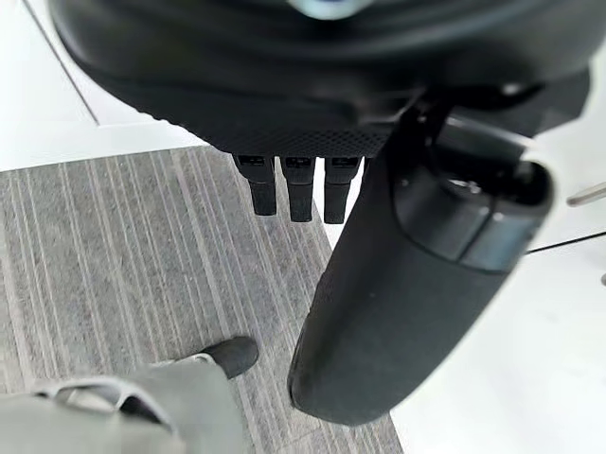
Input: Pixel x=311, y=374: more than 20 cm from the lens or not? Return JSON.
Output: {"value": false}
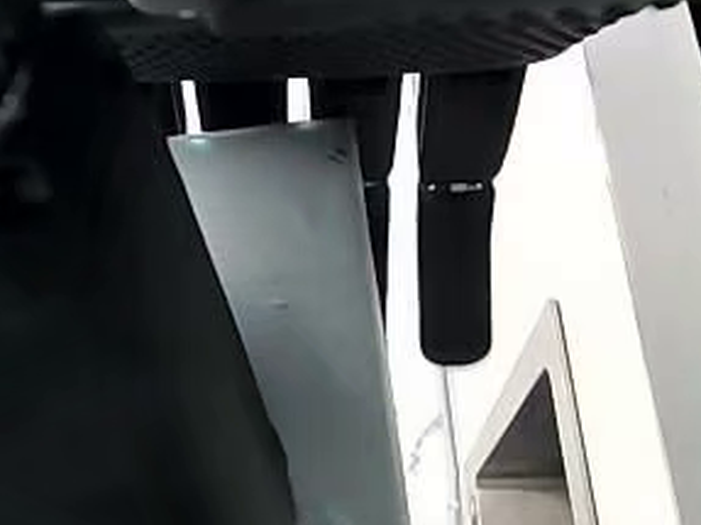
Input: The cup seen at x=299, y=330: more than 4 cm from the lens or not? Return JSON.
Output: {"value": true}
